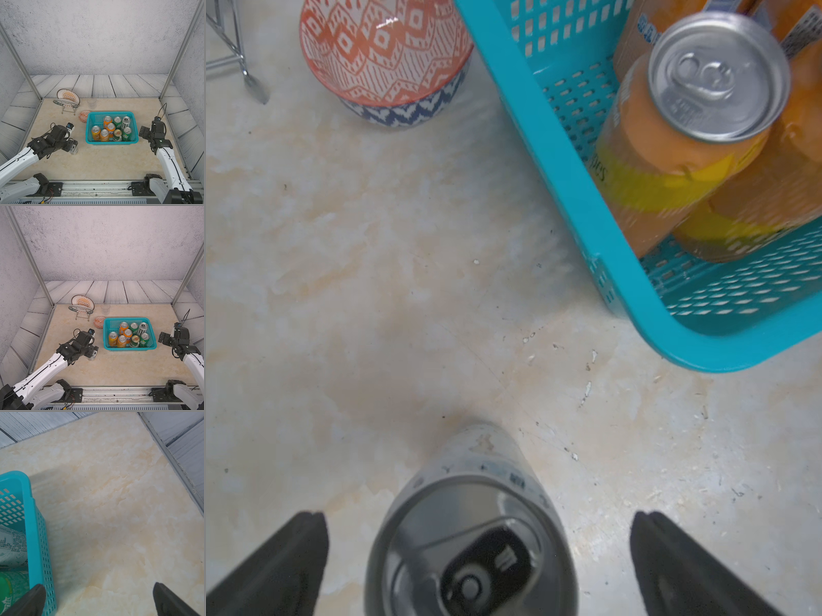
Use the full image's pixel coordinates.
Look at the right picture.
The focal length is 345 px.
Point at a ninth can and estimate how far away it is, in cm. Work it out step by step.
Pixel: (470, 534)
Endpoints: (384, 519), (559, 519)
Size in pixels = 559 - 384 = 175 px
True size ~ 4.6 cm
Depth = focal length * true size / size in pixels = 345 * 4.6 / 175 = 9.1 cm
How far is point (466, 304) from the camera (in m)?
0.242
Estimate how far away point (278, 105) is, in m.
0.272
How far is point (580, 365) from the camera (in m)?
0.233
